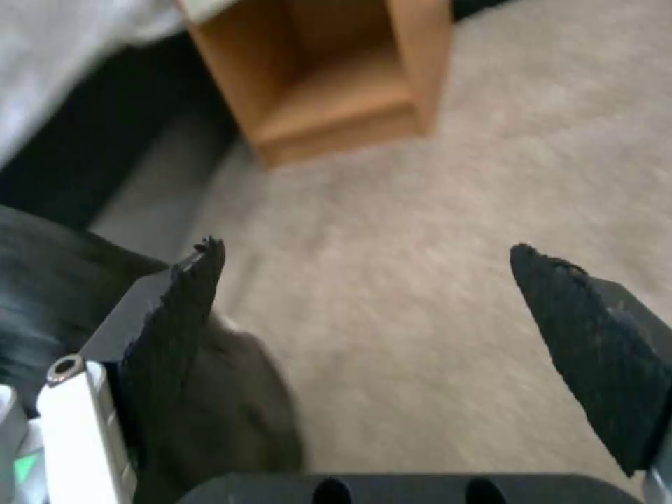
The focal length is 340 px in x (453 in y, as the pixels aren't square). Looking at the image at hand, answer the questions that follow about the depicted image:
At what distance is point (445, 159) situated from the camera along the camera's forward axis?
0.553 meters

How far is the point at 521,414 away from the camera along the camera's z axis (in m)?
0.317

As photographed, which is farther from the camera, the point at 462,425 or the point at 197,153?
the point at 197,153

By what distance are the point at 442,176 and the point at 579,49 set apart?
276 mm

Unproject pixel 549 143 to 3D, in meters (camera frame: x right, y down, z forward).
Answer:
(0.297, -0.116, 0.473)

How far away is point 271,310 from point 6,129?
397 mm

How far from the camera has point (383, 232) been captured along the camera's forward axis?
1.729 ft

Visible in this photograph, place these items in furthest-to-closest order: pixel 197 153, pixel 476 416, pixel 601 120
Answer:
pixel 197 153, pixel 601 120, pixel 476 416

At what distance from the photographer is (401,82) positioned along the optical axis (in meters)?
0.605

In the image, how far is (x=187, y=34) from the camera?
2.450ft

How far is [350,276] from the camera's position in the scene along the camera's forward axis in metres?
0.507

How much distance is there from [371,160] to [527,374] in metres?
0.401

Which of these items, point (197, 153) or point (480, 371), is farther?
point (197, 153)

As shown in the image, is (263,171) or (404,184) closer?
(404,184)

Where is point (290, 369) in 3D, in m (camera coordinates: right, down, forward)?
(-0.063, 0.118, 0.467)

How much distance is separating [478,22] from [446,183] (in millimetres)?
394

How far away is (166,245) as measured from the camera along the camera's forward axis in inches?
29.58

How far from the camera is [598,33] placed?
21.57 inches

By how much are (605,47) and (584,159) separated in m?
0.201

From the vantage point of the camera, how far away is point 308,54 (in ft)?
3.015

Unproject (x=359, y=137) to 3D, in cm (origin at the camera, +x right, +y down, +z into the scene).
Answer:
(4.4, -17.1, 66.6)

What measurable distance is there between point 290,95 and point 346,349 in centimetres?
55.0

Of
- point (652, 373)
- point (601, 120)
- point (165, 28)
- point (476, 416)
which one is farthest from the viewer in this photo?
point (165, 28)
